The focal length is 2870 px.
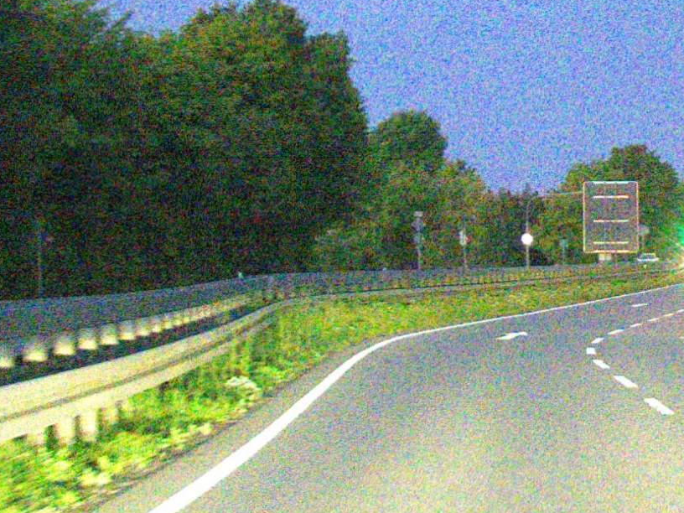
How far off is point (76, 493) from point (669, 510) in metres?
3.72

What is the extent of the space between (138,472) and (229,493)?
115cm

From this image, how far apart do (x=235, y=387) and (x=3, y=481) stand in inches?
483

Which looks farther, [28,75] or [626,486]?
[28,75]

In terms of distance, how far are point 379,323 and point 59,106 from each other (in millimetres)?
29464

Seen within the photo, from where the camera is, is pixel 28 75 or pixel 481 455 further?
pixel 28 75

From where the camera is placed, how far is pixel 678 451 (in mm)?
23369

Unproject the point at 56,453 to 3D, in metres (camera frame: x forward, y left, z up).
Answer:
(19.78, 1.95, -1.33)

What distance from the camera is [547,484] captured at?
19.6 m

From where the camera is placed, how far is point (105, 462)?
68.3 ft

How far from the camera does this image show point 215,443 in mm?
23226

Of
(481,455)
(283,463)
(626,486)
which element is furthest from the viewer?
(481,455)

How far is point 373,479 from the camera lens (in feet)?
64.7

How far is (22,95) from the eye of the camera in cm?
7731

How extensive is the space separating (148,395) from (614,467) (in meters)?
3.52

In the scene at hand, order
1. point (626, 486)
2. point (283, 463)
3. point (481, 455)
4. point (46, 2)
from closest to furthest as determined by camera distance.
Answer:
point (626, 486)
point (283, 463)
point (481, 455)
point (46, 2)

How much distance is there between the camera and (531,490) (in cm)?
1910

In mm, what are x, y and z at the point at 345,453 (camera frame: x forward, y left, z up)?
(22267, -26, -1520)

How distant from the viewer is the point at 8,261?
7866cm

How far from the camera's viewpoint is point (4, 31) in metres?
77.2

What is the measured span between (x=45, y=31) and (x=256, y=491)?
201 ft

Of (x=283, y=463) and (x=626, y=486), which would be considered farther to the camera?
(x=283, y=463)

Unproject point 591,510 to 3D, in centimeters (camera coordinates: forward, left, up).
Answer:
(1778, -155, -157)
